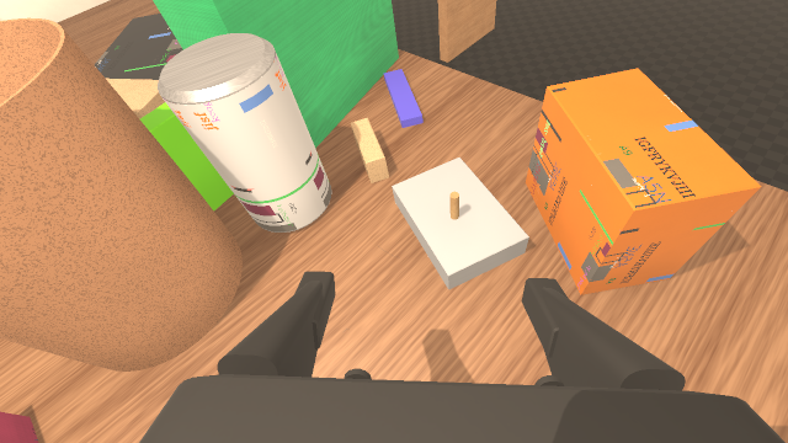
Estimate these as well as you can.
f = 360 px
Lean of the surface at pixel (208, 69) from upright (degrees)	90
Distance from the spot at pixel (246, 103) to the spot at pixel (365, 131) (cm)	12.1
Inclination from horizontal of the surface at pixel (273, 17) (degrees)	90
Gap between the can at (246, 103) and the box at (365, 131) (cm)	3.1
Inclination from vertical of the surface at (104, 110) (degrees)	0
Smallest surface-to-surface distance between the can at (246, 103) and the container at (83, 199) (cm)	1.6
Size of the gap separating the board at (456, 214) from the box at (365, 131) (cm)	2.6
